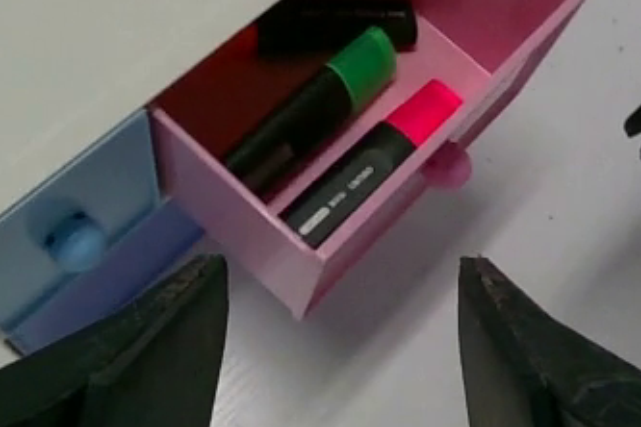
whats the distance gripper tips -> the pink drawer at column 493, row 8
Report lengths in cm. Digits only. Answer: 20.3
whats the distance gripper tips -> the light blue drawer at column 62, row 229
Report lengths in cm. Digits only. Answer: 12.9
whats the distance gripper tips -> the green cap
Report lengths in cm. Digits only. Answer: 17.5
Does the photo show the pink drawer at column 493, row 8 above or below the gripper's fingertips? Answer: above
